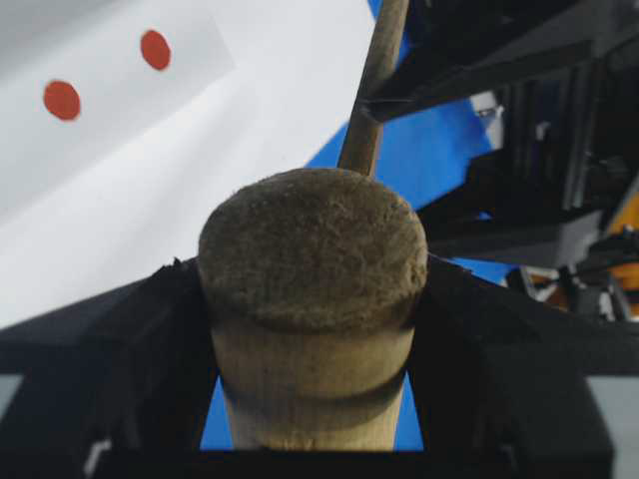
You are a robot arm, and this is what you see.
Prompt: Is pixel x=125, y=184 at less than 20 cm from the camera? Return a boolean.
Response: False

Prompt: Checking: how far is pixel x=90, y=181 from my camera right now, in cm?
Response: About 31.2 cm from the camera.

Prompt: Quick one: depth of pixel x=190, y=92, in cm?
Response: Pixel x=190, y=92 sits about 37.6 cm away.

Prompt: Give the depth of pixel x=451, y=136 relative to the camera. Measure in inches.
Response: Around 27.6 in.

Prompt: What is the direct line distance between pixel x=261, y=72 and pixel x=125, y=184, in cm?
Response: ~15.0 cm

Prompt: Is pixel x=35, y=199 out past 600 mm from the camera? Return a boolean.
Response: False

